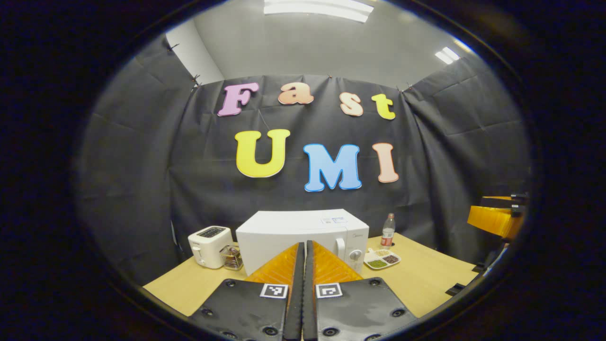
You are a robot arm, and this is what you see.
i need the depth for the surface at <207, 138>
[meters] 0.846 meters, roughly.
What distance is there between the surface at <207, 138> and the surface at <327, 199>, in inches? About 36.0 inches, straight-line.
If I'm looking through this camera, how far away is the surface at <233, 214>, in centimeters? That's 80.3 centimeters.
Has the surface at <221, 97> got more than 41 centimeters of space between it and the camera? yes
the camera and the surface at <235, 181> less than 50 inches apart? yes
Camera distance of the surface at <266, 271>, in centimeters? Close to 9.0 centimeters.
